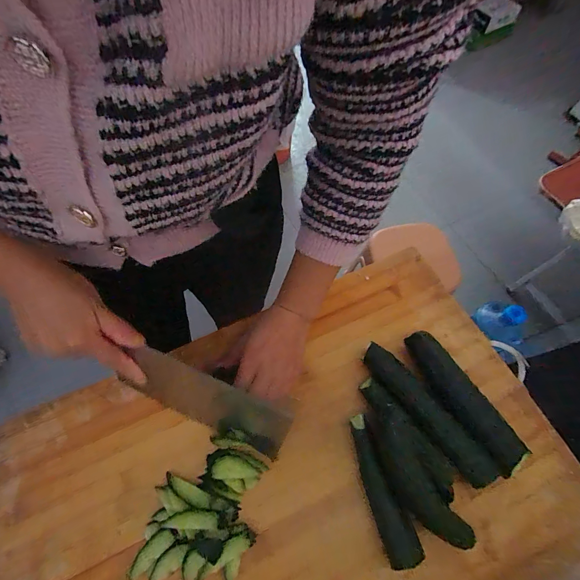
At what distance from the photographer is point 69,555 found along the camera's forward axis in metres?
0.296

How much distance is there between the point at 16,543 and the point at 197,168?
1.283ft

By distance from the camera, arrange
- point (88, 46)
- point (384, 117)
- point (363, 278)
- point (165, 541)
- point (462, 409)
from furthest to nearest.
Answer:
point (363, 278), point (462, 409), point (165, 541), point (384, 117), point (88, 46)

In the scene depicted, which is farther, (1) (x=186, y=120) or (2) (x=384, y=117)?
(2) (x=384, y=117)

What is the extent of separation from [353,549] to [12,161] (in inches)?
15.91

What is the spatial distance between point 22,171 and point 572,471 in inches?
20.94

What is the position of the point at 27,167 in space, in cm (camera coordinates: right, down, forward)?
(-13.8, -6.4, 17.3)

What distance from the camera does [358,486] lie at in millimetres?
332

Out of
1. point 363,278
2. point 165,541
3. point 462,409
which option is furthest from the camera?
point 363,278

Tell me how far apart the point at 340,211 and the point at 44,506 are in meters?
0.412

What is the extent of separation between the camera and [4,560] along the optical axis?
11.47 inches

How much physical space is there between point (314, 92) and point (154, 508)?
0.404 m

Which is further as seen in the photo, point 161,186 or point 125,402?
point 125,402

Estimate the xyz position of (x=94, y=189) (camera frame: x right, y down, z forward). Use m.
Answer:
(-0.114, -0.059, 0.193)

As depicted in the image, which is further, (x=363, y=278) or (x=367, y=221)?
(x=363, y=278)

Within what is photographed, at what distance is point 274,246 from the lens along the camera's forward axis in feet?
1.722

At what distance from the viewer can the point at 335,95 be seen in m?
0.244

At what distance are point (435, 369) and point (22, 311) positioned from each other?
400 mm

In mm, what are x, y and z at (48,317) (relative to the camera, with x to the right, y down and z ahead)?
(-201, 24, 269)

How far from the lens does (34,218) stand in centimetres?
21.5

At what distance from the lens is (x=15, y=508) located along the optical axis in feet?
1.019

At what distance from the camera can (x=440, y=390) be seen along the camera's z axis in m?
0.349

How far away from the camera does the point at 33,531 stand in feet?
0.995
